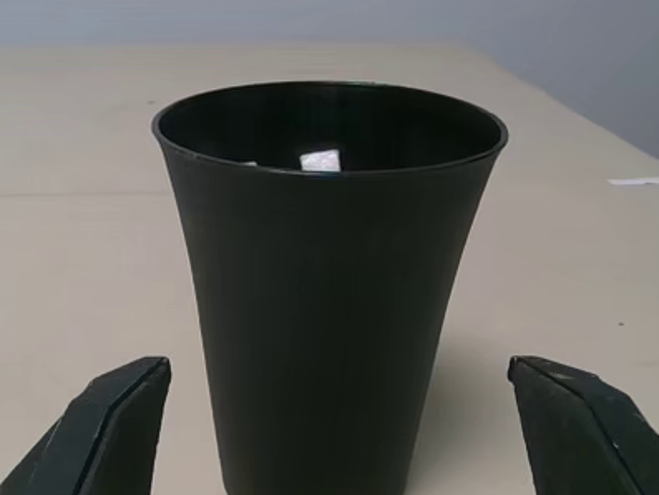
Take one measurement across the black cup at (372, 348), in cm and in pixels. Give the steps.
Real size ~ 12.5 cm
Opposite edges: (319, 81), (402, 492)
Size in the image = sqrt((402 - 319)**2 + (492 - 81)**2) = 419 px
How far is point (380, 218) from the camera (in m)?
0.133
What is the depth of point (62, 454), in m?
0.090
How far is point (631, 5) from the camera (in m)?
1.053
